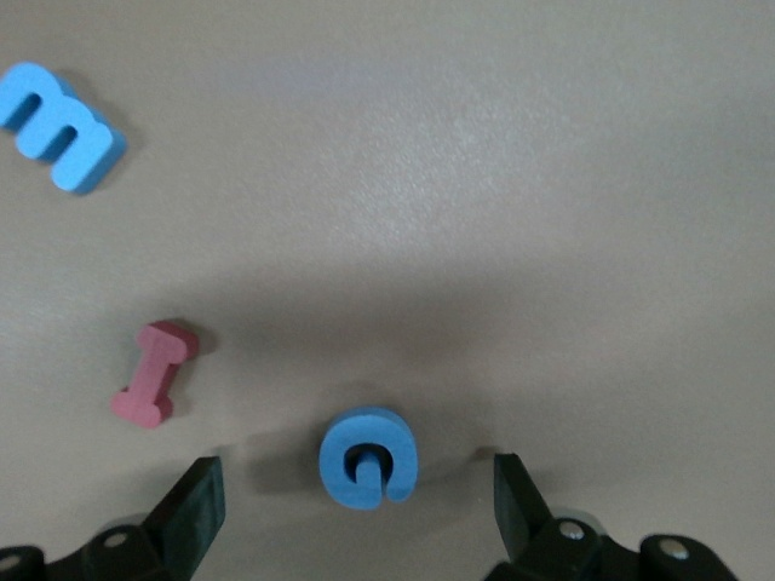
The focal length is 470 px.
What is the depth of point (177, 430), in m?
0.15
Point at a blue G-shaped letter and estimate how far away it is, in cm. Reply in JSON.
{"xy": [367, 456], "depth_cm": 15.0}
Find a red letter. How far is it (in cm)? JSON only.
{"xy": [154, 374], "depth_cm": 14.5}
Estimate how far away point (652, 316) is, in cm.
14.8
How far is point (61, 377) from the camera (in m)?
0.15
